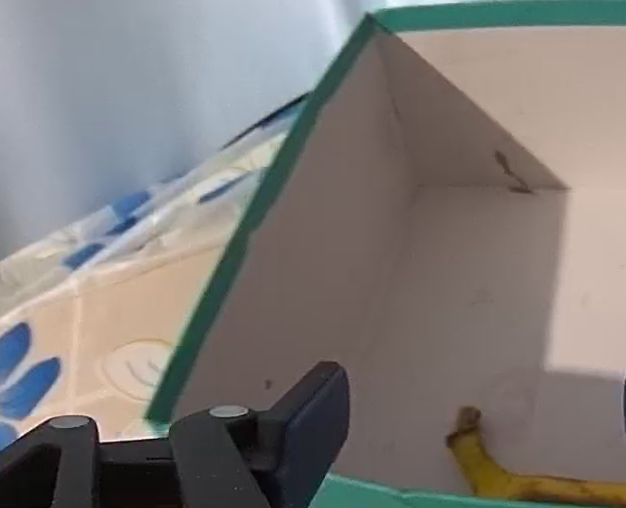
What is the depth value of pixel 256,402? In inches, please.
9.6

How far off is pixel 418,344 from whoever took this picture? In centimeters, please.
31.6

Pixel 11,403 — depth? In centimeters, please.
37.6

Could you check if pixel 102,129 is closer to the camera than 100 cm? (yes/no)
yes

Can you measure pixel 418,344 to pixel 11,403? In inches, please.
9.0

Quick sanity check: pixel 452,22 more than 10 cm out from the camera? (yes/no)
yes

